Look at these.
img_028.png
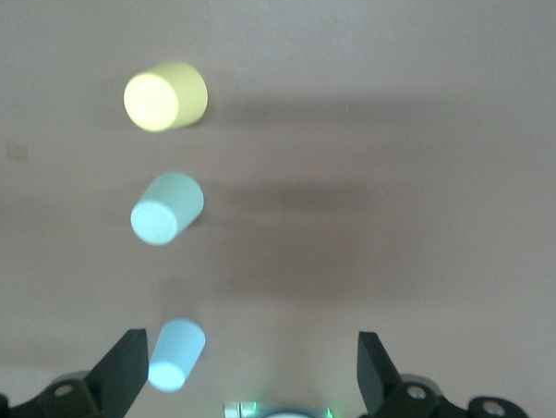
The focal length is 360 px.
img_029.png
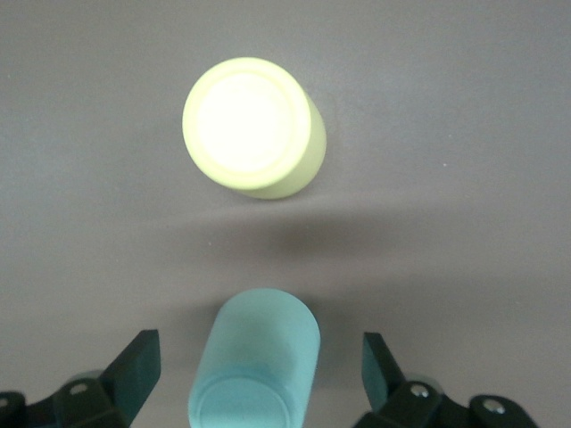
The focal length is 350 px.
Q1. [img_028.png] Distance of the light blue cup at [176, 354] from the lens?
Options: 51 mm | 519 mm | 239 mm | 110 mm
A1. 519 mm

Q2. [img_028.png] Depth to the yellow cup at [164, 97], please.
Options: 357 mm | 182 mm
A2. 357 mm

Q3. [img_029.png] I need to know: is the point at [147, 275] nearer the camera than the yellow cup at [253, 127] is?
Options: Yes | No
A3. No

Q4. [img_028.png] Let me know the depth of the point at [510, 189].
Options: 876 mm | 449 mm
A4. 449 mm

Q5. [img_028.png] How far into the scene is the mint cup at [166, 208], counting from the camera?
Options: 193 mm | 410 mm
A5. 410 mm

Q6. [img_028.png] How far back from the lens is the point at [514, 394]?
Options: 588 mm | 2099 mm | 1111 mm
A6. 588 mm

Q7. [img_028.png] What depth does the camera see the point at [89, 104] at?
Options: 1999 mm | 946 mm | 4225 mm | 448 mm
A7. 448 mm

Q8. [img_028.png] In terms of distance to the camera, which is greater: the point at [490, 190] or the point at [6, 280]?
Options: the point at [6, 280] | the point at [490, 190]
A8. the point at [6, 280]

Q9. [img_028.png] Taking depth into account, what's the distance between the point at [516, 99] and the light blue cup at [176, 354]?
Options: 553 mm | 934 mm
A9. 553 mm

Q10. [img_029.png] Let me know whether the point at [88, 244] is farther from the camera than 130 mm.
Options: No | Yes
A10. Yes

